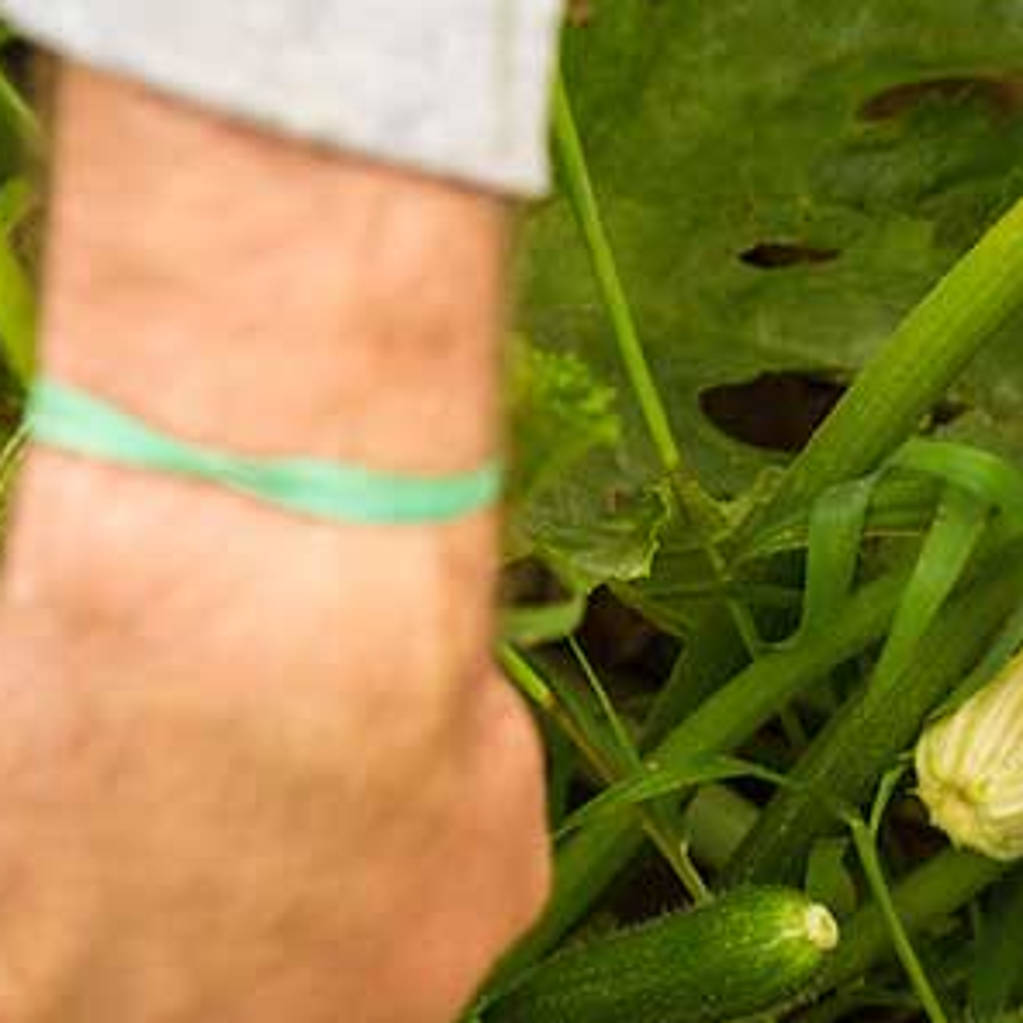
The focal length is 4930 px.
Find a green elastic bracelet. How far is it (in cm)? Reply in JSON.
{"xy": [254, 471], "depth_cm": 60.1}
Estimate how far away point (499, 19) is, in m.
0.601
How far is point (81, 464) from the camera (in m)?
0.604
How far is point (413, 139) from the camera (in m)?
0.597
